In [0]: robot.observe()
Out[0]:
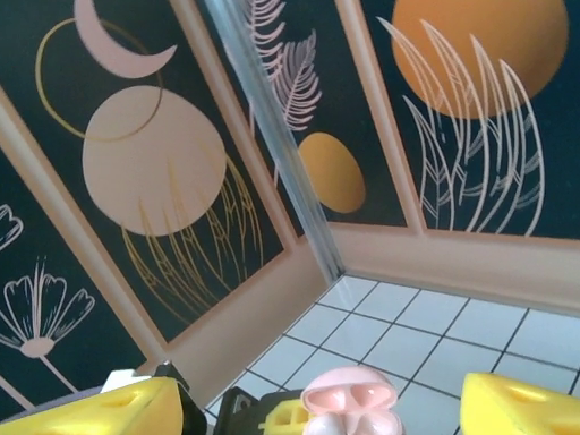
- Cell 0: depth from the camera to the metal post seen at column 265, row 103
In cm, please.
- Roughly 90.0 centimeters from the viewpoint.
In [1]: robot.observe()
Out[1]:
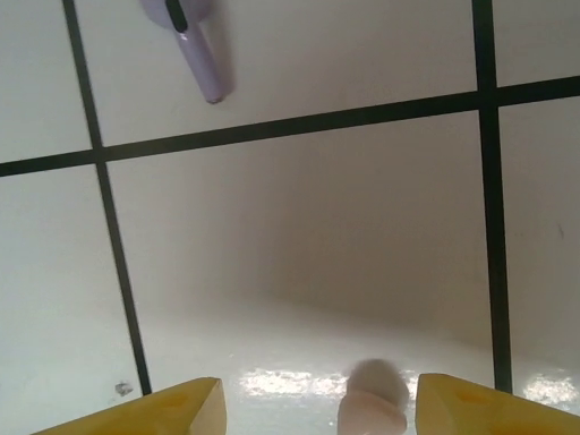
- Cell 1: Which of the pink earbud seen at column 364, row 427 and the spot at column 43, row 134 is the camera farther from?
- The more distant is the spot at column 43, row 134.
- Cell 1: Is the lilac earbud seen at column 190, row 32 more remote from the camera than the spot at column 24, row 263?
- No
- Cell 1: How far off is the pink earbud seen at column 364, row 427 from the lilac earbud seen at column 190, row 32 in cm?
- Close to 10.1 centimeters.
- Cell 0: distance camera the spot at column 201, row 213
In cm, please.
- Roughly 84.2 centimeters.
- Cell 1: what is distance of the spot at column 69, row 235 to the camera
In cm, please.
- 13.2 centimeters, roughly.
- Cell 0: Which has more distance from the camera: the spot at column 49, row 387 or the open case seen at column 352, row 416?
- Probably the spot at column 49, row 387.
